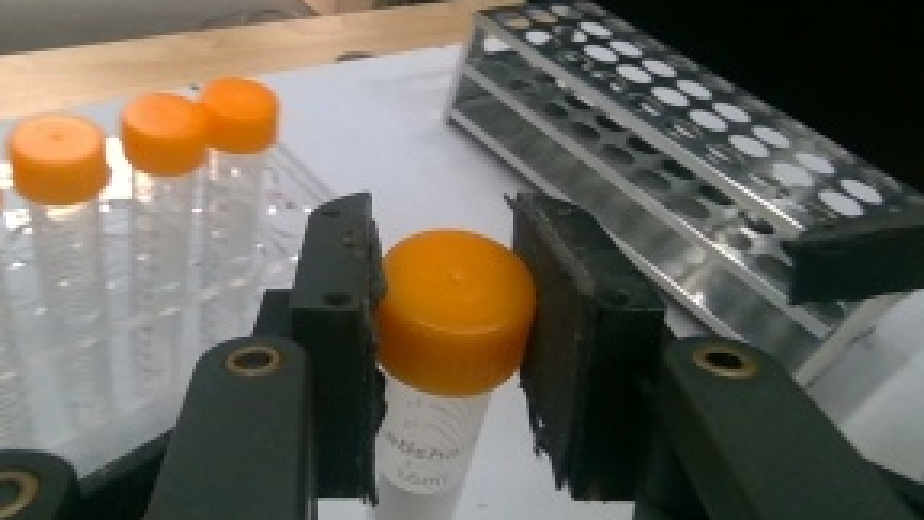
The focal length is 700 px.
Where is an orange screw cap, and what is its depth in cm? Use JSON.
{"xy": [239, 97], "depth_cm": 18.0}
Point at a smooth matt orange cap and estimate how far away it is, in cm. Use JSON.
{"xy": [59, 155], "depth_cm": 14.9}
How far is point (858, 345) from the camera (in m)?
0.360
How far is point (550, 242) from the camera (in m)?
0.094
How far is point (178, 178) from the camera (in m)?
0.170
